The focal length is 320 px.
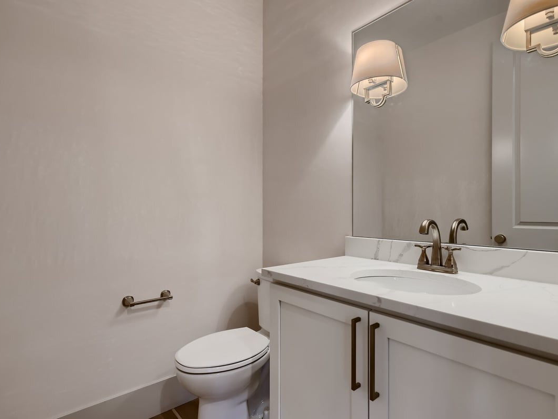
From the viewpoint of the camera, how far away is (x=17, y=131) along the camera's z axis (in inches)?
53.7

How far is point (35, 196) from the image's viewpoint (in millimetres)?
1401

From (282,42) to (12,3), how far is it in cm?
131

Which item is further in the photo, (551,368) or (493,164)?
(493,164)

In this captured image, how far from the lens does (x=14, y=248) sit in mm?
1362

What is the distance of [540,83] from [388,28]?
0.68 m

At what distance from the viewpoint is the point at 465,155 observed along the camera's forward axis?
1.16 metres

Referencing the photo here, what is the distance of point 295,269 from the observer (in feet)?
3.79

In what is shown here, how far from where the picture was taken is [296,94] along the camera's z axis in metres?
1.88

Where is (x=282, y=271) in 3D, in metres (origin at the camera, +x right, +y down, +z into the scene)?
(0.01, 0.22, 1.11)

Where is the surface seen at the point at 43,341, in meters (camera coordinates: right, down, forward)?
(-1.02, 0.57, 1.42)

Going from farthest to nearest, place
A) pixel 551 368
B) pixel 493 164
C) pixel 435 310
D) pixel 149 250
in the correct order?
pixel 149 250
pixel 493 164
pixel 435 310
pixel 551 368

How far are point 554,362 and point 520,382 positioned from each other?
7 centimetres

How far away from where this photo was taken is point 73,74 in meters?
1.48

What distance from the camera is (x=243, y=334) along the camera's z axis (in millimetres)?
1641

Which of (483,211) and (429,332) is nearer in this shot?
(429,332)

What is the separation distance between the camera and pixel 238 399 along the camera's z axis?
1463 millimetres

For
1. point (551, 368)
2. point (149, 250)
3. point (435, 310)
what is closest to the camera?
point (551, 368)

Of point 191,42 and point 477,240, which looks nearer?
point 477,240

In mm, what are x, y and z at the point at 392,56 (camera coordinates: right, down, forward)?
(495, -667, 1362)

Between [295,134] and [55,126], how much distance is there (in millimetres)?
1177

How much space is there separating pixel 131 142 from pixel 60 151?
304 millimetres

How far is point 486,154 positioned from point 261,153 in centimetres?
136
